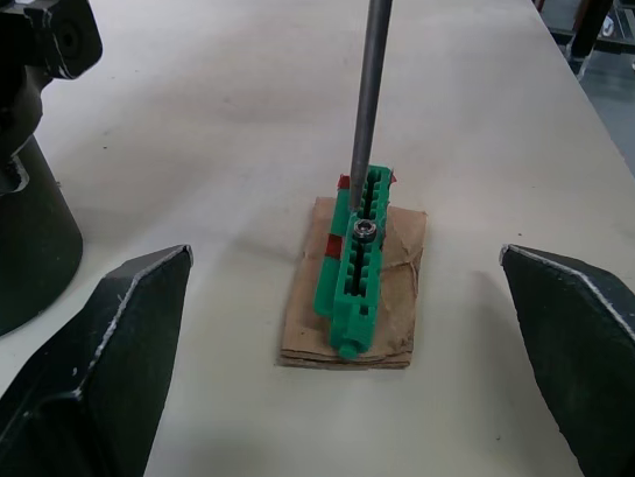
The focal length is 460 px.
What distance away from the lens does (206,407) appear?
0.281 feet

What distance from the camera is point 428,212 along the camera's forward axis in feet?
0.40

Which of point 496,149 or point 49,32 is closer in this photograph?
point 49,32

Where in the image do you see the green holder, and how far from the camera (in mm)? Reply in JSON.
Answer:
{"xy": [358, 262], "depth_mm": 93}

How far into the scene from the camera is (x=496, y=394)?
0.09 metres

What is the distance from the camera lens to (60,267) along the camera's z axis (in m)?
0.10

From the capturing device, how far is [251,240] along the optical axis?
115 mm

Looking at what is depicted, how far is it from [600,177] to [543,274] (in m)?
0.07

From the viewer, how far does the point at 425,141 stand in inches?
5.68

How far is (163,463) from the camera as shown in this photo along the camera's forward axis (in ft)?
0.26

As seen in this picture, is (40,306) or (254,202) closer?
(40,306)

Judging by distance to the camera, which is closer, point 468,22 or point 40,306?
point 40,306

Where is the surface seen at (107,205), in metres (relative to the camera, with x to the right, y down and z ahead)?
(-0.057, -0.009, 0.123)

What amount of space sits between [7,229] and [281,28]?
0.16m

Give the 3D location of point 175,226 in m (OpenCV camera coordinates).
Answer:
(-0.037, -0.003, 0.117)

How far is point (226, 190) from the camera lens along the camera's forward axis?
127 mm

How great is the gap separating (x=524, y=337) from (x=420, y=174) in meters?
0.06

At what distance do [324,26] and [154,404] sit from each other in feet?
0.60
